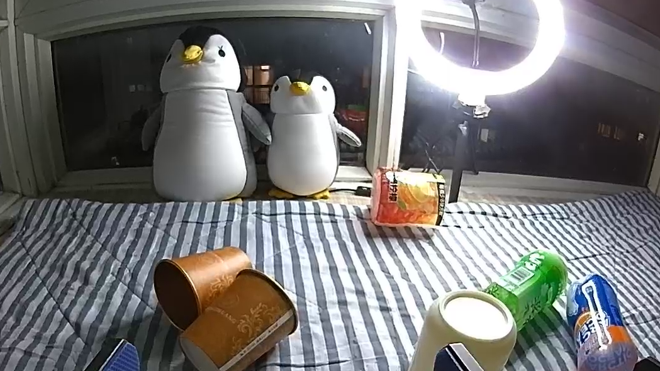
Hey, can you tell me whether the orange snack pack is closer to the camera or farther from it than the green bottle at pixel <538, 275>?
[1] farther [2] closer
[1] farther
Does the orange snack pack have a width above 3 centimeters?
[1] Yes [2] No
[1] Yes
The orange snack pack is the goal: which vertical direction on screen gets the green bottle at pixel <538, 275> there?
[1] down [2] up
[2] up
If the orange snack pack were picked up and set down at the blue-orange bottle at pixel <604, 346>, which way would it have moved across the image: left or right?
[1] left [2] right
[2] right
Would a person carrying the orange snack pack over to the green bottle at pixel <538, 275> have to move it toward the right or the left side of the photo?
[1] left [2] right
[2] right
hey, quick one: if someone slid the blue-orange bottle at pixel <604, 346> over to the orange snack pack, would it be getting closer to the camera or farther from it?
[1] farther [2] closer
[1] farther
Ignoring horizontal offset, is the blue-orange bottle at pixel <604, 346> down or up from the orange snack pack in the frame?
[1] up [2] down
[2] down
